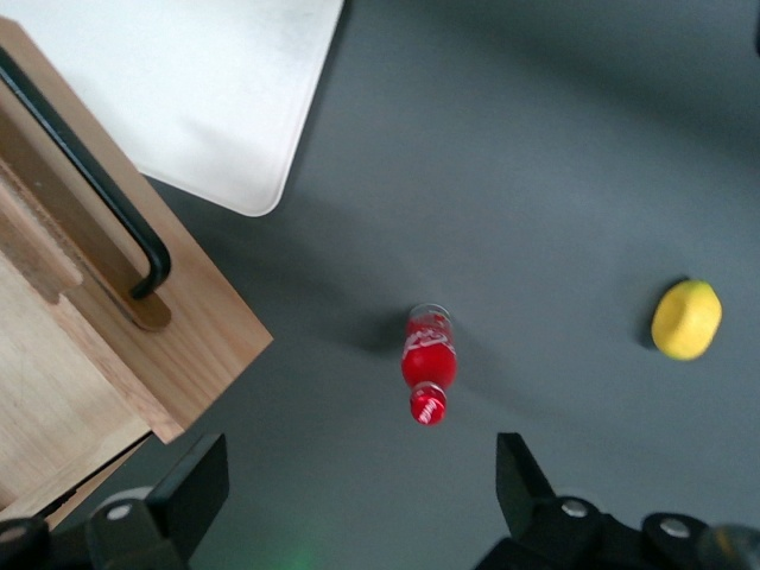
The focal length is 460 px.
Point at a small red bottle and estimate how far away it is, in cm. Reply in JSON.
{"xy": [428, 362], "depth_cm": 41.2}
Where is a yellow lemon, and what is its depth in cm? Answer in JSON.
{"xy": [685, 320], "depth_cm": 46.6}
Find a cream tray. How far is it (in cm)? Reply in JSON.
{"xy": [202, 84], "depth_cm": 49.0}
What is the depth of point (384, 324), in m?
0.550
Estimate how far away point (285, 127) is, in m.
0.494
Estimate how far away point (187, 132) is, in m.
0.505
